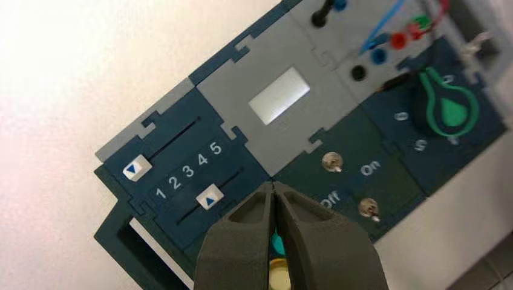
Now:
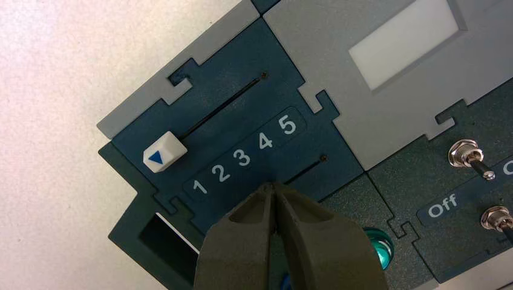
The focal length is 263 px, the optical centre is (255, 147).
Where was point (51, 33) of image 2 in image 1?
[67, 105]
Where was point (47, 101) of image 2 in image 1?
[56, 151]
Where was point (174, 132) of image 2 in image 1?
[144, 155]
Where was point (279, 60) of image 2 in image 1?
[207, 110]
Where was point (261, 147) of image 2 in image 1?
[200, 163]
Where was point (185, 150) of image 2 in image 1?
[150, 166]
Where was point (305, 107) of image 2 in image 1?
[226, 137]
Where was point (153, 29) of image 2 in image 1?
[138, 99]
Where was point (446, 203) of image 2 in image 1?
[332, 198]
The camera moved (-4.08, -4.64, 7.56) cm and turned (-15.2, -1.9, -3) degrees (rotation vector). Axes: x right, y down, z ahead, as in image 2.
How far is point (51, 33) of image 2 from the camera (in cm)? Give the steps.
In image 1: (67, 105)
Lens distortion: small
Without the rotation = (67, 105) rotated by (15.2, 1.9, 3) degrees = (69, 20)
Disparity in x = 69 - 51 = 18 px
Pixels from centre = 69 - 255 = -186 px
Depth = (focal length * move right - pixels from centre * move ahead) / disparity = (263 * (-4.08) - (-186) * 7.56) / 18 = (-1073.04 - (-1406.16)) / 18 = 333.12 / 18 = 18.5 cm
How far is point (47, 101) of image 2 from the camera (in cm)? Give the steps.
In image 1: (56, 151)
Lens distortion: small
Without the rotation = (56, 151) rotated by (15.2, 1.9, 3) degrees = (64, 70)
Disparity in y = 70 - 101 = -31 px
Pixels from centre = 70 - 147 = -77 px
Depth = (focal length * move down - pixels from centre * move ahead) / disparity = (263 * (-4.64) - (-77) * 7.56) / (-31) = (-1220.32 - (-582.12)) / (-31) = -638.2 / (-31) = 20.6 cm
